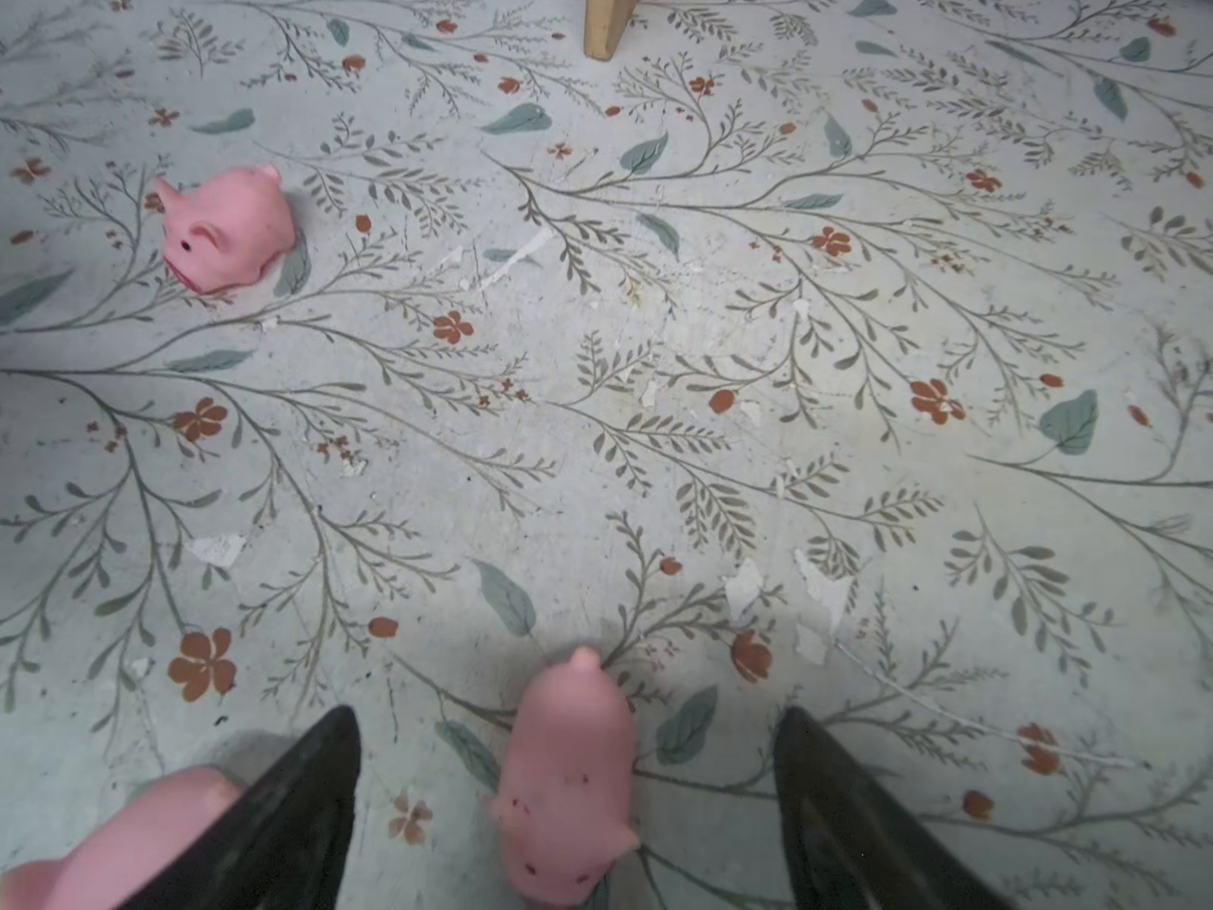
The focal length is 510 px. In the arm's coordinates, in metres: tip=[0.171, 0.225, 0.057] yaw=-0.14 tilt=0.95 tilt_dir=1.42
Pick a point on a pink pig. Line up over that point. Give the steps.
Pink pig: at (562, 804)
Spot straight below the gripper: (561, 732)
Error right in the image: about 0.000 m
Error up in the image: about -0.013 m
Image right, in the arm's axes = (cos(yaw), sin(yaw)) = (cos(-0.14), sin(-0.14)) = (0.990, -0.140)
Image up, in the arm's axes = (-sin(yaw), cos(yaw)) = (0.140, 0.990)
Move = error right * image right + error up * image up = 0.000 * (0.990, -0.140) + (-0.013) * (0.140, 0.990) = (-0.002, -0.013) m
Target = tip + move = (0.171, 0.225) + (-0.002, -0.013) = (0.169, 0.212) m
Length of the move = sqrt((-0.002)^2 + (-0.013)^2) = 0.013 m
Lined up to begin with (within 0.02 m)? 0.013 < 0.02, so yes
